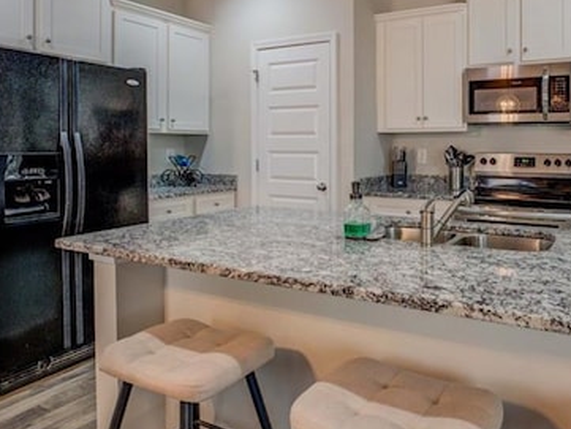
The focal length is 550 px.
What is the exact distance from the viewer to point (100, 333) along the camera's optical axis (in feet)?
7.06

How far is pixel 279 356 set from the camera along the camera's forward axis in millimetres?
1867

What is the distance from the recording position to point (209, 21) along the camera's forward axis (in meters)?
4.97

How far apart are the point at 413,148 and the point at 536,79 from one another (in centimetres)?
118

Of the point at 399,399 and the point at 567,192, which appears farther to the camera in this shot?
the point at 567,192

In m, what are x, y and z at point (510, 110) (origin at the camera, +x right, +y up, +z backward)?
(1.60, 0.75, -3.75)

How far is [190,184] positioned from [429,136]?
208cm

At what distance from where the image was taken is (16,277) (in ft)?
10.3

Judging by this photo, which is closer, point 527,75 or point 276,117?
point 527,75

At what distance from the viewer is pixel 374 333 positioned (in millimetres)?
1627

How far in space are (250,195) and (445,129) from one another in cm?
171

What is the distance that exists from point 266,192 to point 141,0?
183 centimetres

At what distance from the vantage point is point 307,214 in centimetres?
255

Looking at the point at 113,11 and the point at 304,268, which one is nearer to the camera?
the point at 304,268

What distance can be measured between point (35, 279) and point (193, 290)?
4.84ft

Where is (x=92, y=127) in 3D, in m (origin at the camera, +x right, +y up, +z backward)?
(-1.11, 0.50, -3.45)

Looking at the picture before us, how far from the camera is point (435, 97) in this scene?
13.5ft

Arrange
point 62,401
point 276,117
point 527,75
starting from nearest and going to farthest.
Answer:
point 62,401, point 527,75, point 276,117

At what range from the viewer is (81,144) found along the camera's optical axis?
11.1ft

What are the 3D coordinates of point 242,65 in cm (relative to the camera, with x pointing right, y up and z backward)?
(-33, 123, -476)

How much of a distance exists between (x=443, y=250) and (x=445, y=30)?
114 inches

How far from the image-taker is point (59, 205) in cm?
329

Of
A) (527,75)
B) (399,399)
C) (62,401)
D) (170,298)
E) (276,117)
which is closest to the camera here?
(399,399)
